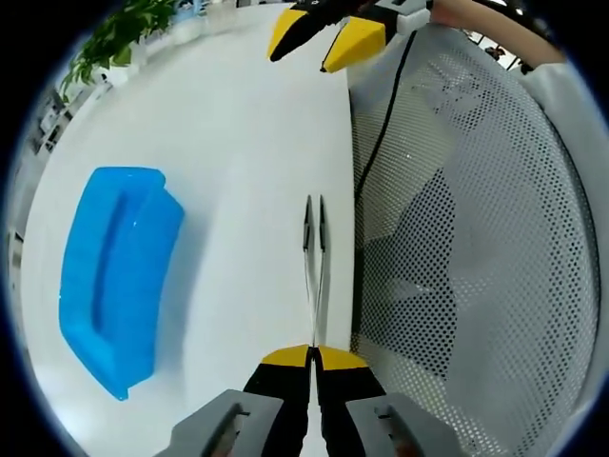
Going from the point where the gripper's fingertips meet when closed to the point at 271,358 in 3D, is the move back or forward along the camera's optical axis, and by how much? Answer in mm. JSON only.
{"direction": "back", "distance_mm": 30}

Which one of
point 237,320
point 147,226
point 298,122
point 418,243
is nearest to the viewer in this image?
point 147,226

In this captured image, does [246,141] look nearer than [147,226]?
No

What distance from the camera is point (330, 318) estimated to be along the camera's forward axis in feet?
0.472

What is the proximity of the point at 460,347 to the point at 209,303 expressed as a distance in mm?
195

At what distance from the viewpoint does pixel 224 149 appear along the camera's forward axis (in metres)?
0.166

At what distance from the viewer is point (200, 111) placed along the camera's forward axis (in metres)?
0.176

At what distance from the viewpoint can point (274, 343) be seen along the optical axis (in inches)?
5.33

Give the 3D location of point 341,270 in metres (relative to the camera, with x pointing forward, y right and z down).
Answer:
(0.153, 0.020, 0.017)

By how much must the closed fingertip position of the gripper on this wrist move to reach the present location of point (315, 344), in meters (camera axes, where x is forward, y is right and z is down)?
(0.023, -0.003, 0.013)

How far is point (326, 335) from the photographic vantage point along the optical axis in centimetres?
14.1

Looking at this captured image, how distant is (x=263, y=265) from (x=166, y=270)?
0.087 meters

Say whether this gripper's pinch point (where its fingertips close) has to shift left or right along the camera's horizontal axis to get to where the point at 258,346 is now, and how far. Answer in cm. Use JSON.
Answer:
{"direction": "left", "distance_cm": 4.6}

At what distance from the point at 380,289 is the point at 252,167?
0.518 feet

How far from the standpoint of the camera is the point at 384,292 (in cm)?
16.4

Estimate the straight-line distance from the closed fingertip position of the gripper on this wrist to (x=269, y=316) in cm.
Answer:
4.5

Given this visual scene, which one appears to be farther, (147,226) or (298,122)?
(298,122)

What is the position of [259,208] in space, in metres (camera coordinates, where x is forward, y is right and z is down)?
(0.157, -0.045, -0.033)

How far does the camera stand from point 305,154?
17.3 centimetres

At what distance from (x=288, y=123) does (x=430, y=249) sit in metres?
0.185

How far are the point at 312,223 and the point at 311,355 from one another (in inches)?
3.91

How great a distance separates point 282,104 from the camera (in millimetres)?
187

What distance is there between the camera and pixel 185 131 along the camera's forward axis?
0.550 ft

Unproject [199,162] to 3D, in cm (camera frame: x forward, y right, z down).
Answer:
(16.0, -11.3, -8.4)

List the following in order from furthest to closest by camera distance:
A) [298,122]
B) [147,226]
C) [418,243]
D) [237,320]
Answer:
[298,122], [418,243], [237,320], [147,226]

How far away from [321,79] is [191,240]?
26.4 cm

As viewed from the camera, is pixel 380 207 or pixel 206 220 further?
pixel 380 207
